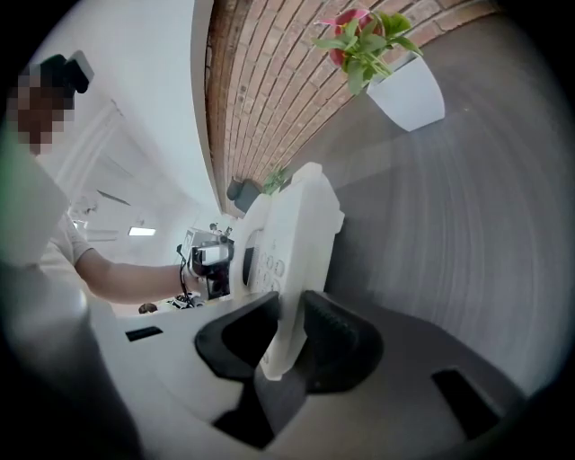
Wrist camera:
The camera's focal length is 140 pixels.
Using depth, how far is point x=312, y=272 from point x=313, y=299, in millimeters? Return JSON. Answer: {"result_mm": 25}
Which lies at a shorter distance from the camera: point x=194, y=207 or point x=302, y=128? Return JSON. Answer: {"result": "point x=302, y=128"}
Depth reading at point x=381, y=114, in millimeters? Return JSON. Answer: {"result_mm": 174}
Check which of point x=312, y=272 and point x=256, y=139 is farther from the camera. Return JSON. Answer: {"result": "point x=256, y=139"}
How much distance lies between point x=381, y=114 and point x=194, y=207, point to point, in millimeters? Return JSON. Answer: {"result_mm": 4991}
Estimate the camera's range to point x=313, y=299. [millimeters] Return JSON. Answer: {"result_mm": 91}
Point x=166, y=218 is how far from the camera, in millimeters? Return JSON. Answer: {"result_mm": 3429}
